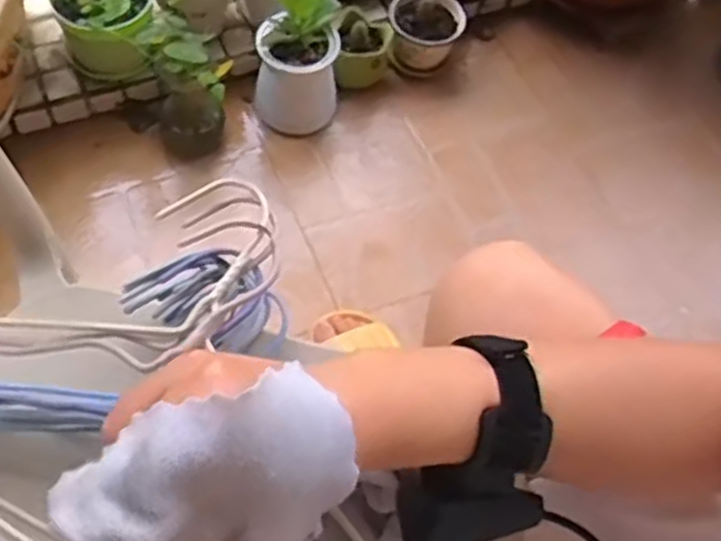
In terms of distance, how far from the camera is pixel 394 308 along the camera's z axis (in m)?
0.929

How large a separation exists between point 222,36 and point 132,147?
0.198 metres

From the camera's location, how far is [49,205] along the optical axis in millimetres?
1028

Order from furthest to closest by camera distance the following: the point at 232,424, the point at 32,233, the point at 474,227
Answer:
1. the point at 474,227
2. the point at 32,233
3. the point at 232,424

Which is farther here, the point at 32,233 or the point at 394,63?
the point at 394,63

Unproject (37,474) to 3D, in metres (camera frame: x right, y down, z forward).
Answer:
(-0.186, 0.117, 0.446)

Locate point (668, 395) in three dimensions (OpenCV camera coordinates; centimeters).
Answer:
(15.0, 6.1, 40.5)

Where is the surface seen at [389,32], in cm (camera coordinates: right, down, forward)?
(3.4, -31.0, 103.6)

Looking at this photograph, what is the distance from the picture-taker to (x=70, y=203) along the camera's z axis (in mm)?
1034

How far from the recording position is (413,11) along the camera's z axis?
3.393 ft

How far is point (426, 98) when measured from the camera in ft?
3.553

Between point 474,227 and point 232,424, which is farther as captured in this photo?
point 474,227

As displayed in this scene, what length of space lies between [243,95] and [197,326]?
2.292ft

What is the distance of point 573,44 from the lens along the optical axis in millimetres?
1132

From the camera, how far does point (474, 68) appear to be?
1112 millimetres

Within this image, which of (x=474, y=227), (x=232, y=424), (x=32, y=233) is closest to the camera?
(x=232, y=424)

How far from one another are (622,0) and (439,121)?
0.962ft

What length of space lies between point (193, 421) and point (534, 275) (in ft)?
0.811

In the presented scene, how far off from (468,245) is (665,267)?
0.247 m

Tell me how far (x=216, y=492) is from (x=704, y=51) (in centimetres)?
110.8

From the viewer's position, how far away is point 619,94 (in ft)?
3.699

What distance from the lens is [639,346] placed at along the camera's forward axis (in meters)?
0.422
